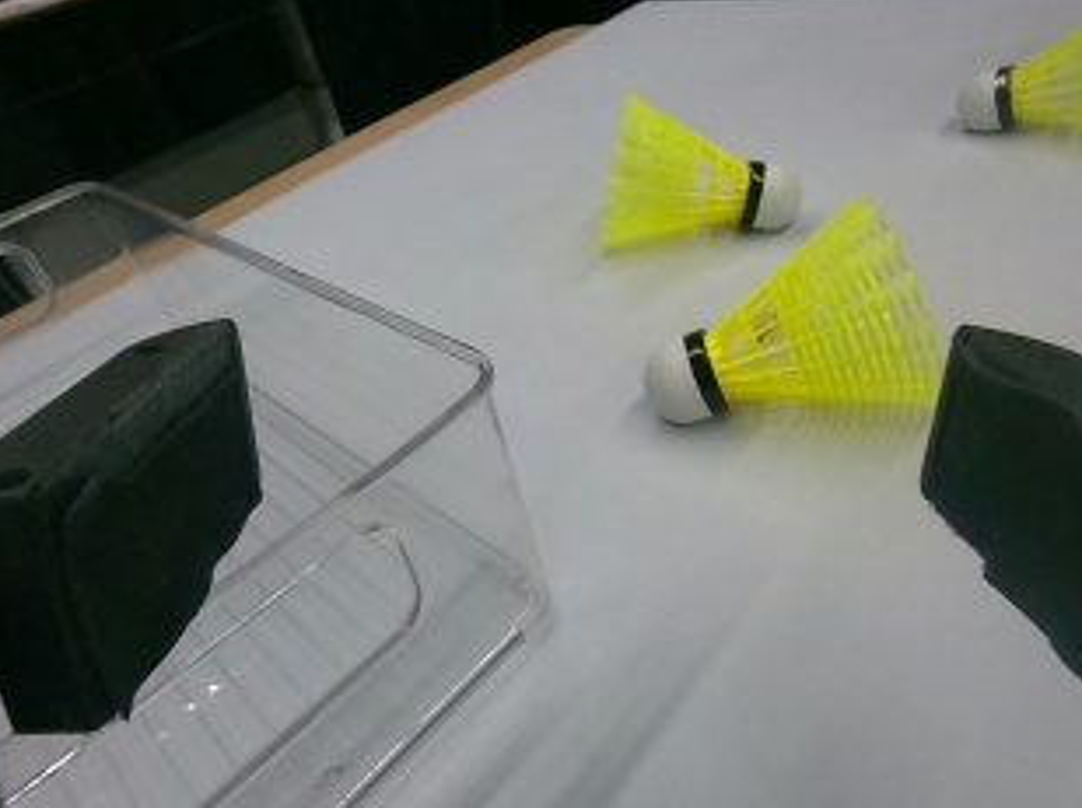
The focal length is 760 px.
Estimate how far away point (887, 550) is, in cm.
19.0
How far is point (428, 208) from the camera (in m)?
0.416
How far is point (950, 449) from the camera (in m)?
0.085
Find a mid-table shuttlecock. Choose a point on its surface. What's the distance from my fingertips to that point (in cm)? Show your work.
Where the fingertips would meet: pixel (608, 431), depth ≈ 11.2 cm
Mid-table shuttlecock: pixel (681, 187), depth ≈ 30.7 cm
Forward = object depth - fingertip depth = 30.7 - 11.2 = 19.5 cm
Right of the fingertips ≈ 4.8 cm
Down from the fingertips ≈ -8.8 cm
Distance = √(forward² + right² + down²) = √(19.5² + 4.8² + (-8.8)²) = 21.9 cm
